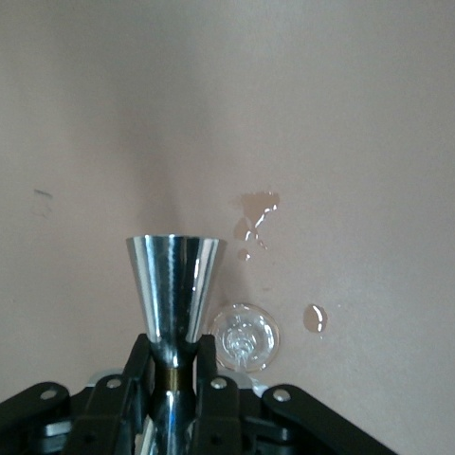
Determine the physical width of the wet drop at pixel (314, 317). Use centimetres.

2.1 cm

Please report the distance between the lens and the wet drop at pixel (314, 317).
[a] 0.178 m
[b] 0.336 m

[b]

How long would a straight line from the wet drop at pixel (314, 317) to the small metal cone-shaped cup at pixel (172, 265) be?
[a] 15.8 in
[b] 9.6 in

[b]

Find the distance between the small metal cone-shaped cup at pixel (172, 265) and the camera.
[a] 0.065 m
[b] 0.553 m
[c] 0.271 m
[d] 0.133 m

[d]

